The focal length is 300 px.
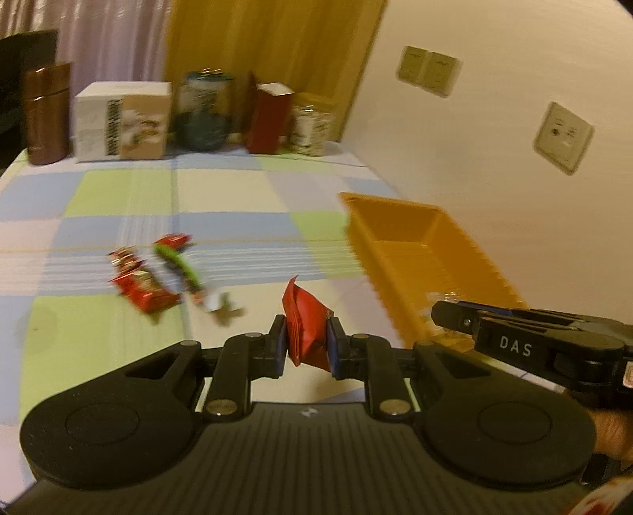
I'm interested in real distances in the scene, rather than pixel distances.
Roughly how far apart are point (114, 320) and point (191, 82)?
0.453 metres

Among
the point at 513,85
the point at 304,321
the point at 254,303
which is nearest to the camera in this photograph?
the point at 304,321

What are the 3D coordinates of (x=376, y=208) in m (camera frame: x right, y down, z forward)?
(0.101, -0.062, 0.428)

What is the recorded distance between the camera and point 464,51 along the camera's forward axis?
417mm

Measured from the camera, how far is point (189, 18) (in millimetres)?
444

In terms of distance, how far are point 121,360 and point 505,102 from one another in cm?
62.8

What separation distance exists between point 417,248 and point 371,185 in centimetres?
21.6

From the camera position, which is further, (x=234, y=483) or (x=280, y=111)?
(x=280, y=111)

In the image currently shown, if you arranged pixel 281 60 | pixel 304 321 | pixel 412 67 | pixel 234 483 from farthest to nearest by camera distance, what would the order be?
pixel 281 60
pixel 412 67
pixel 304 321
pixel 234 483

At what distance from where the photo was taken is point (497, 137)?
402 millimetres

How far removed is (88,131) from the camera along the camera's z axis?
390 millimetres

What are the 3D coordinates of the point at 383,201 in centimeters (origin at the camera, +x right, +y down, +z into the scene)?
(11.3, -7.3, 42.7)

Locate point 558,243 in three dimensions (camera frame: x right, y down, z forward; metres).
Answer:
(0.377, -0.012, 0.326)

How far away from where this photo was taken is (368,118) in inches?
27.63

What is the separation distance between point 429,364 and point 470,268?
386mm

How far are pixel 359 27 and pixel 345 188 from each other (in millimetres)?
452

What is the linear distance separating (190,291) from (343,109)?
678 millimetres

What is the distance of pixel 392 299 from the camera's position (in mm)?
306

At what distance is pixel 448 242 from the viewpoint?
17.58 inches

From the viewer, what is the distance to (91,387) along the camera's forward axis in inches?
2.17

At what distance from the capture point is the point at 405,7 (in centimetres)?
51.2

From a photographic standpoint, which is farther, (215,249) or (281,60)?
(281,60)
